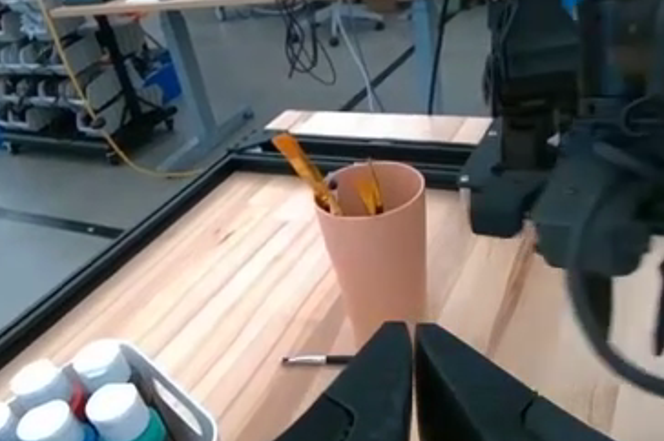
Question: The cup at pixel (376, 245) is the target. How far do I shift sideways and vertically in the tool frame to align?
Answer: It's 0.1 cm right and 7.2 cm down.

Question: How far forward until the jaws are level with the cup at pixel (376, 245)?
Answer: 26.8 cm in the pointing direction.

